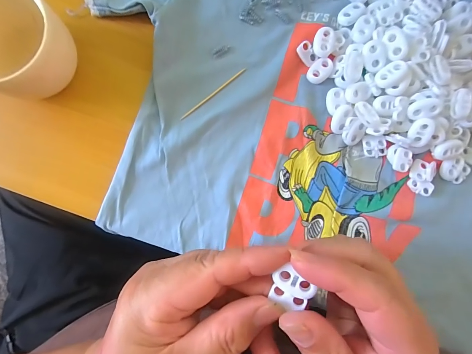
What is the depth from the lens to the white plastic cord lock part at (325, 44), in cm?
20.7
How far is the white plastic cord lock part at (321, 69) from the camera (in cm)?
21.0
